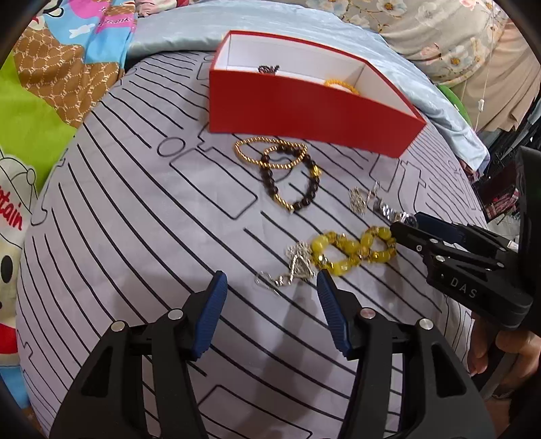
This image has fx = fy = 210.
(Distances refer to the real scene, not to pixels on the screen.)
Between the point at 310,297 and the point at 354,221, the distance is 3.0 inches.
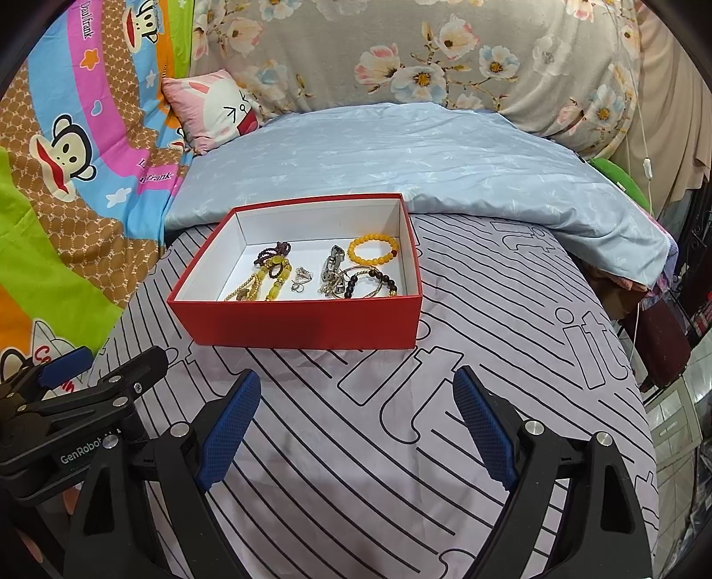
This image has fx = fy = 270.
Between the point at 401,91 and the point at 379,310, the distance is 42.3 inches.
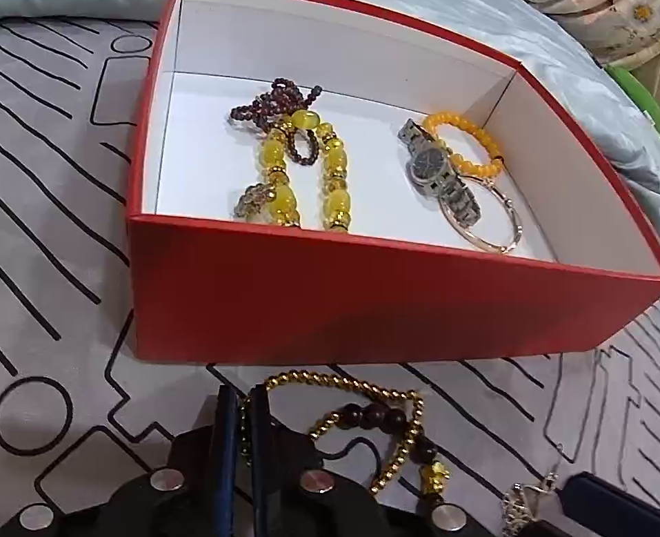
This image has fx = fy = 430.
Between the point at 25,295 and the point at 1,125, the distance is 4.1 inches.
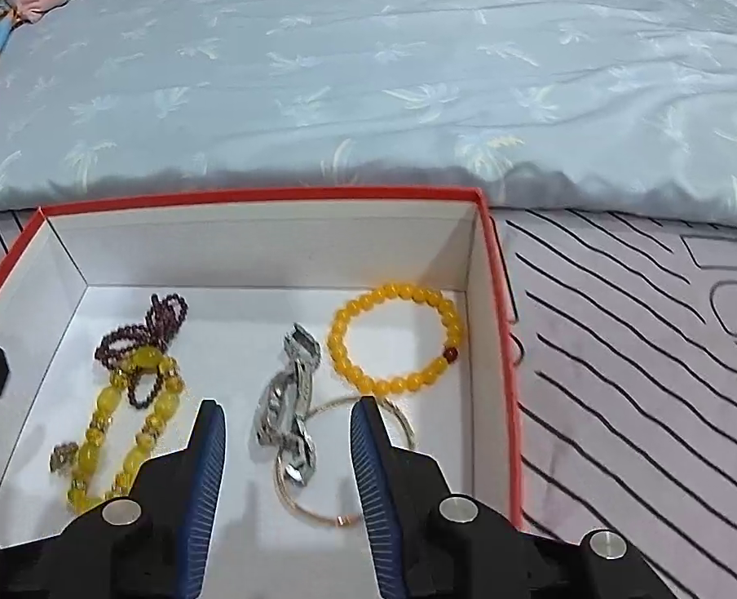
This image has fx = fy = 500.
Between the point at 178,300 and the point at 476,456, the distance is 6.7 inches.
